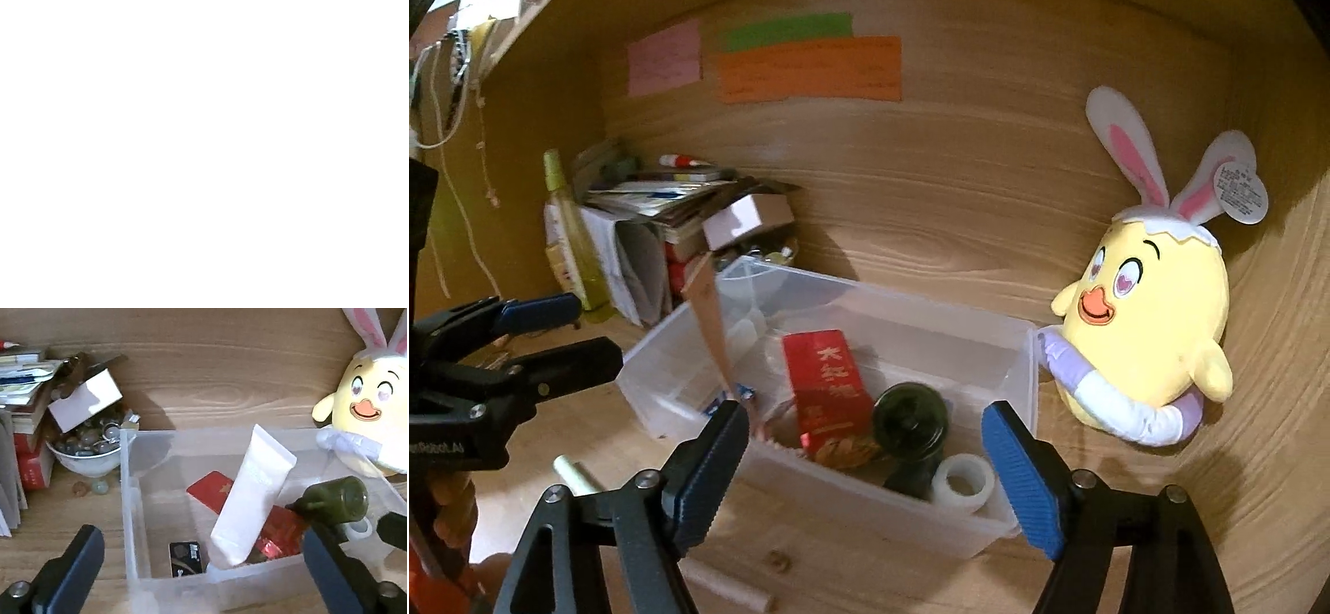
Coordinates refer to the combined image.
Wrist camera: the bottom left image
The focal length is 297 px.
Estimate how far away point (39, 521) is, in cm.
26.4
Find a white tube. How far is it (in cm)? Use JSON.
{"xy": [253, 496], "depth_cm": 17.8}
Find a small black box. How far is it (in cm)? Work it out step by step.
Position in the image: (188, 558)
Edge pixels: (170, 560), (201, 556)
Size in the image = sqrt((201 - 170)^2 + (560 - 556)^2) = 31 px
True size: about 2.7 cm
Distance from the camera = focal length * true size / size in the image = 297 * 2.7 / 31 = 25.9 cm
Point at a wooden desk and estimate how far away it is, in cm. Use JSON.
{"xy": [70, 524], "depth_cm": 27.0}
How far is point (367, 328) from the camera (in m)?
0.348
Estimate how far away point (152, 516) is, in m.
0.295
